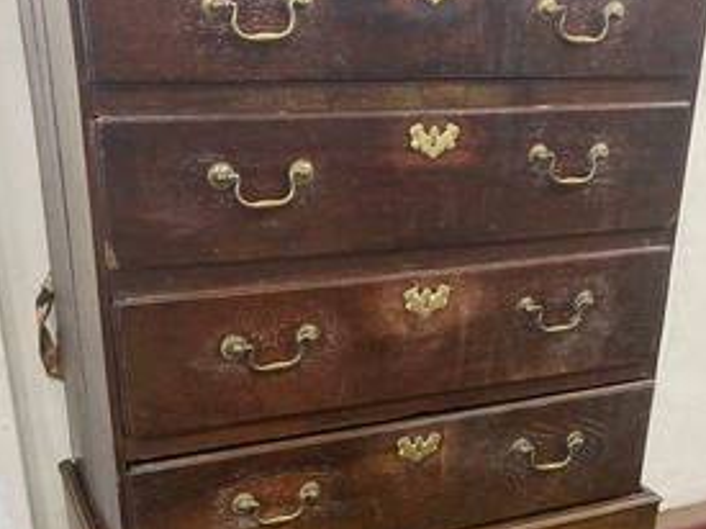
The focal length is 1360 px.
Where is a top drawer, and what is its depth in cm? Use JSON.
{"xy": [381, 16], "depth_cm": 178.6}
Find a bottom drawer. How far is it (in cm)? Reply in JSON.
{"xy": [378, 486], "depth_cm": 205.6}
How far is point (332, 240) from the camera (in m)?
1.86
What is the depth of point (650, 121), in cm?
202.0
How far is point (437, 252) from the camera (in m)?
1.96
